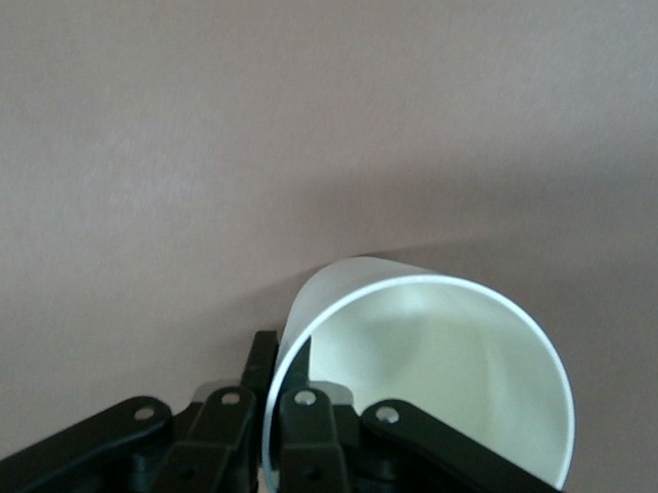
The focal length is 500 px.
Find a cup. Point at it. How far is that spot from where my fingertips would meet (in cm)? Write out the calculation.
Where the fingertips would meet: at (280, 379), depth ~ 16.4 cm
Cup: at (397, 330), depth ~ 20.0 cm
Ahead = object depth - fingertip depth = 20.0 - 16.4 = 3.6 cm
Right of the fingertips ~ 4.5 cm
Down from the fingertips ~ -0.6 cm
Distance = sqrt(ahead**2 + right**2 + down**2) = sqrt(3.6**2 + 4.5**2 + (-0.6)**2) = 5.8 cm
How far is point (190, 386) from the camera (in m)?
0.20
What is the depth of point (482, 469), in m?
0.09
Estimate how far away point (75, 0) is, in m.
0.20
